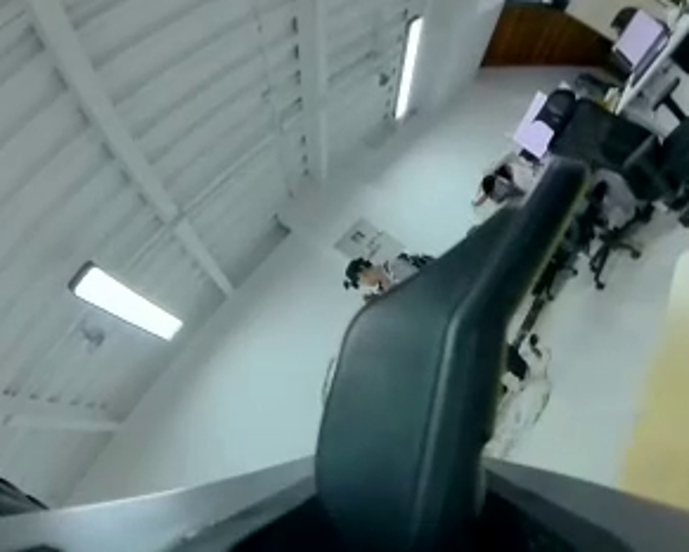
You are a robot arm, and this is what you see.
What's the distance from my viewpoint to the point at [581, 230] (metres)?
2.349 m.
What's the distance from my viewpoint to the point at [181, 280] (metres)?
3.107 m.
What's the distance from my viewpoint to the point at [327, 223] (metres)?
3.840 m.
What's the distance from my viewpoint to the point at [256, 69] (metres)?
2.325 m.
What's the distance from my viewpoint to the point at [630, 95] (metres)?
1.548 m.
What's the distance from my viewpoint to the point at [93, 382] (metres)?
2.720 m.
